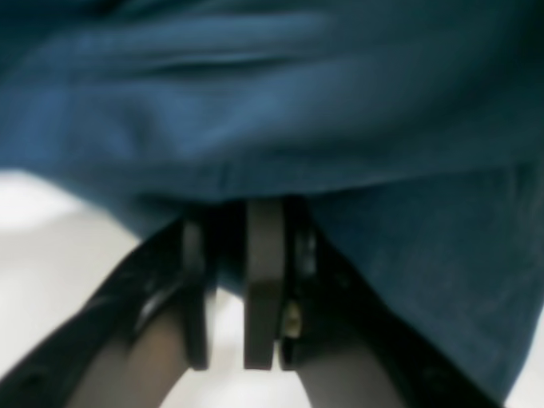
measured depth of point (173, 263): 3 in
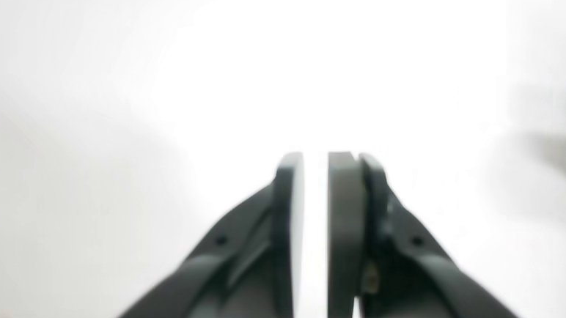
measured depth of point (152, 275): 12 in
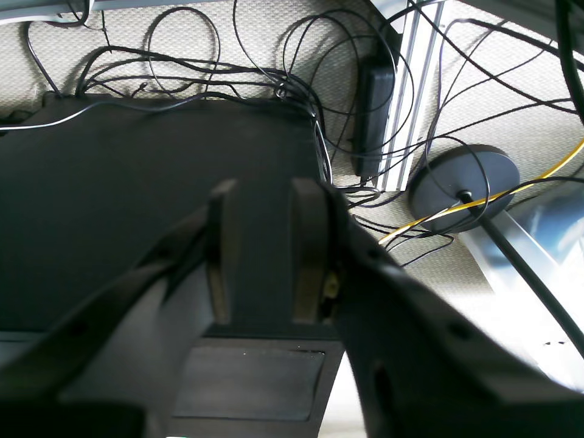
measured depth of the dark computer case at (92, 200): 14 in
